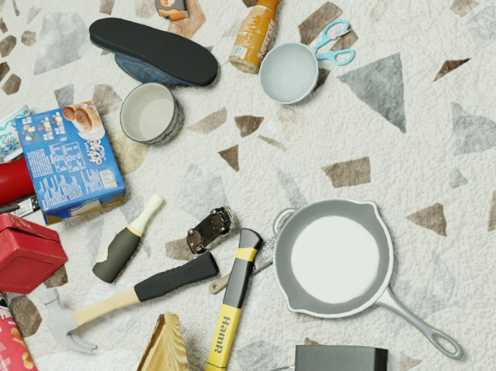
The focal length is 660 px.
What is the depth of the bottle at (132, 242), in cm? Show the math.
Endpoints: (160, 195), (100, 279)
True size ≈ 18.7 cm
Apparent size = √((160 − 100)² + (279 − 195)²) = 103 px
Depth = focal length × true size / apparent size = 660 × 18.7 / 103 = 119.8 cm
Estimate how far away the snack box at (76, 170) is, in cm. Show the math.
Endpoints: (57, 109), (87, 214)
True size ≈ 20.5 cm
Apparent size = √((87 − 57)² + (214 − 109)²) = 109 px
Depth = focal length × true size / apparent size = 660 × 20.5 / 109 = 124.1 cm
